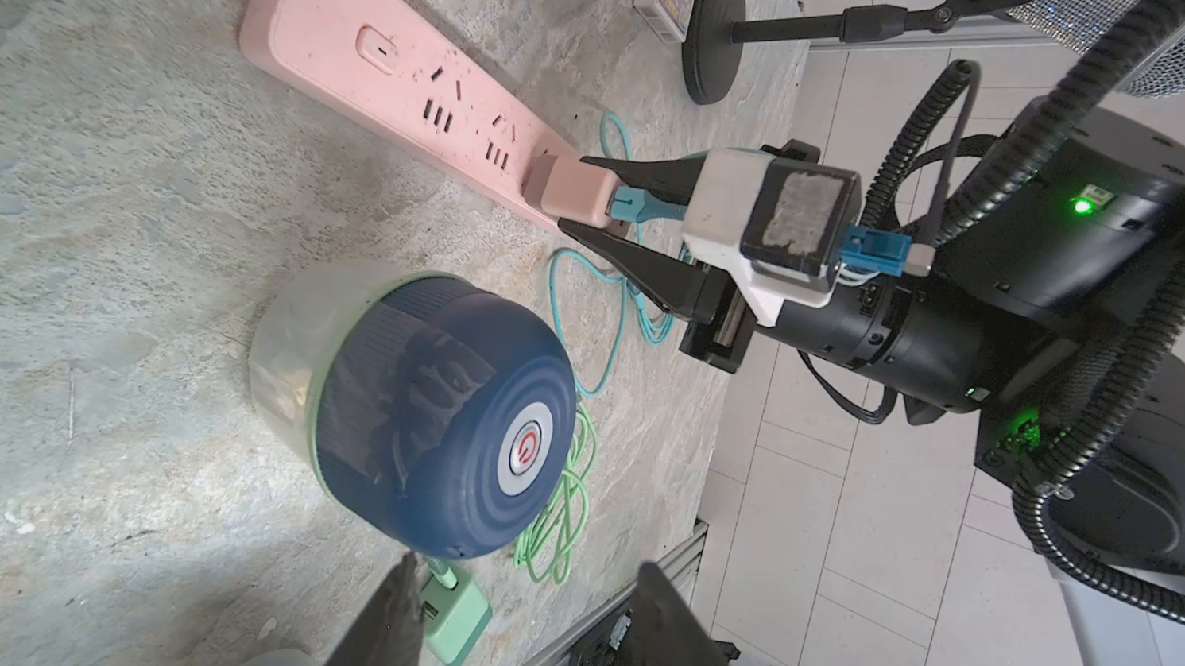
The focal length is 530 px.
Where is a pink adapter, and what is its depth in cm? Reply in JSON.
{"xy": [563, 187], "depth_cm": 27.8}
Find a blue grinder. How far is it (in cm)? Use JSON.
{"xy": [442, 415], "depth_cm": 14.8}
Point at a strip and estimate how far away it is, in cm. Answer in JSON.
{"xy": [383, 58], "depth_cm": 20.0}
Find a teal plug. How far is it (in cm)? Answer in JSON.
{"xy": [638, 207], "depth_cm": 27.5}
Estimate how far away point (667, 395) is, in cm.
59.0
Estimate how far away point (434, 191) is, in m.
0.268
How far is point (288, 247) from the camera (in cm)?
21.4
